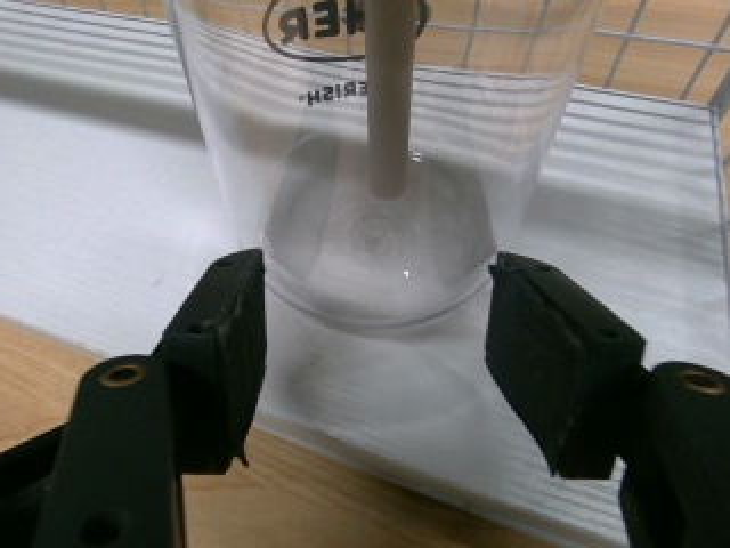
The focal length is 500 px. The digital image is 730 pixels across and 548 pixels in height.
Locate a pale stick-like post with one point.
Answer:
(391, 92)

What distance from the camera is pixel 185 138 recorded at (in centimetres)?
17.2

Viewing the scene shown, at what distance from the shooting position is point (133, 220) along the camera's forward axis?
14.9 cm

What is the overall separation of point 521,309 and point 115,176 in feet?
0.452

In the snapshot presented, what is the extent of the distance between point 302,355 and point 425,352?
30 mm

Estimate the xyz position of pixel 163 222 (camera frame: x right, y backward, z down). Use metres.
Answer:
(-0.062, -0.148, -0.016)

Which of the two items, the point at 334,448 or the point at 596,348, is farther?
the point at 334,448

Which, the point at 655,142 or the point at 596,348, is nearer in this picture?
the point at 596,348

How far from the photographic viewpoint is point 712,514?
5.1 cm

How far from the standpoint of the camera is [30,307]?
130mm

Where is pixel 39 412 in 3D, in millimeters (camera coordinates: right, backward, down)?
(-88, -129, 38)

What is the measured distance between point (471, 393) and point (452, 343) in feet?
0.043

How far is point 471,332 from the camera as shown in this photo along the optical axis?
12.4 cm

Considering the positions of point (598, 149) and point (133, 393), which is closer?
point (133, 393)

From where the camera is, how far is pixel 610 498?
0.102 meters

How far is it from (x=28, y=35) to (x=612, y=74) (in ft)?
0.827

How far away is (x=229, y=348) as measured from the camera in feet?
0.235

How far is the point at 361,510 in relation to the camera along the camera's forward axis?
11.5 centimetres
